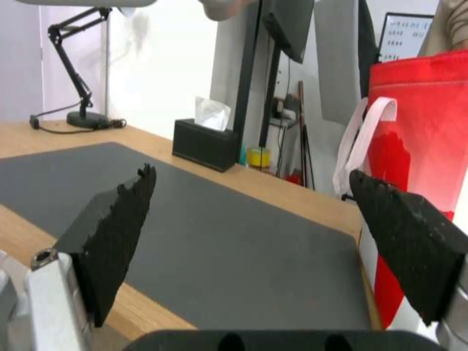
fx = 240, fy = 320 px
Q1. From the camera, how far is the black tissue box located at (210,147)? (Unit: millimetres)
A1. 794

Q2. From the camera, how far is the bag located at (417,151)? (Unit: millimetres)
A2. 289

Q3. Actual length of the black tissue box located at (210,147), please. (Unit: millimetres)
A3. 236

